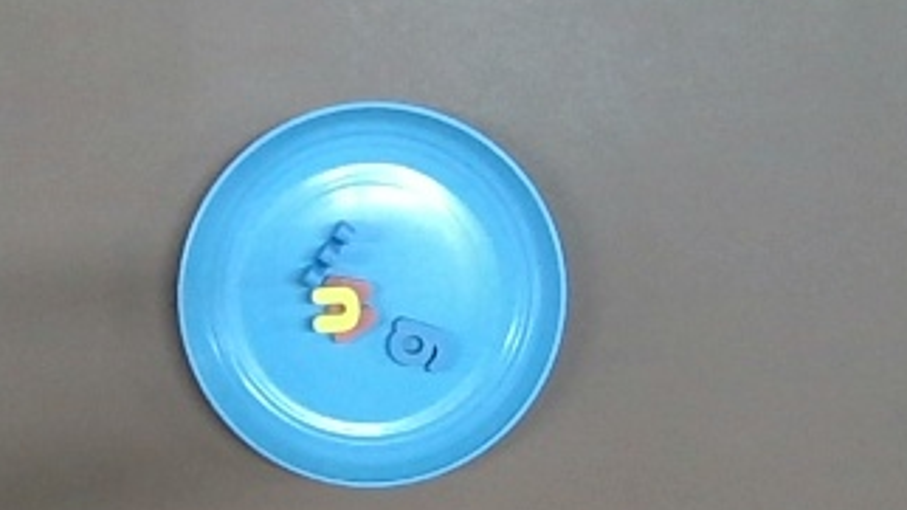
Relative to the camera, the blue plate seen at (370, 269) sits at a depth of 57.1 centimetres.
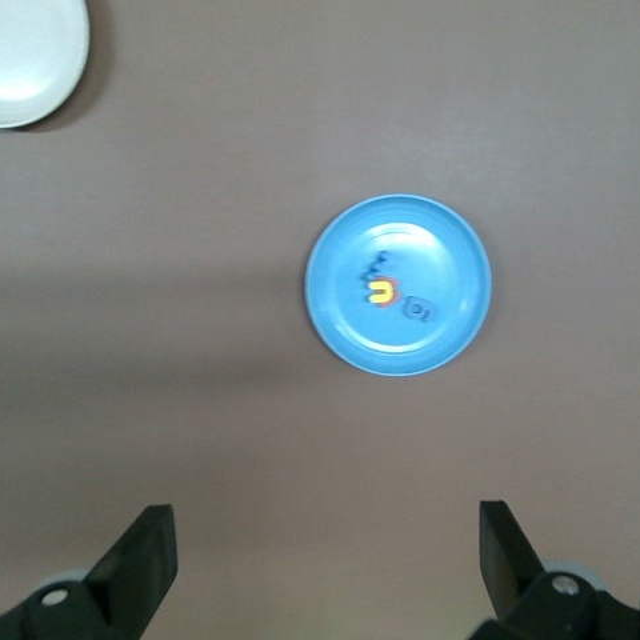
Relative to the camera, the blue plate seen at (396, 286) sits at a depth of 57.3 centimetres.
